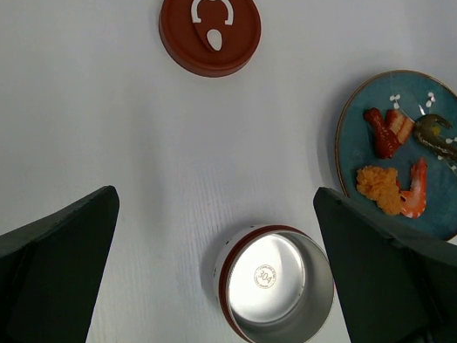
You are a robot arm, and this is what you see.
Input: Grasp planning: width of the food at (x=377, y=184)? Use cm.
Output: Roughly 4.6 cm.
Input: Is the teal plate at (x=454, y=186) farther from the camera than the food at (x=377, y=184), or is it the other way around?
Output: The teal plate, by depth.
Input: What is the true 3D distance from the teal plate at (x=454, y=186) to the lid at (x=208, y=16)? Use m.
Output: I get 0.370 m.
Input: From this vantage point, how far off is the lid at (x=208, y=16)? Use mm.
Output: The lid at (x=208, y=16) sits about 373 mm away.
